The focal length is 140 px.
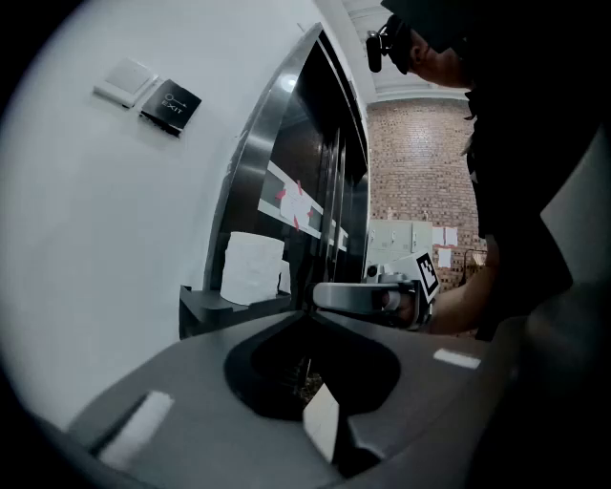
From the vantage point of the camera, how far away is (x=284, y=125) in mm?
398

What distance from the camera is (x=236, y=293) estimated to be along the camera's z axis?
178 mm

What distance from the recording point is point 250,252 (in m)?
0.191

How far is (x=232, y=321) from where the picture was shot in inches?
5.74

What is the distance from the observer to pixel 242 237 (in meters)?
0.191
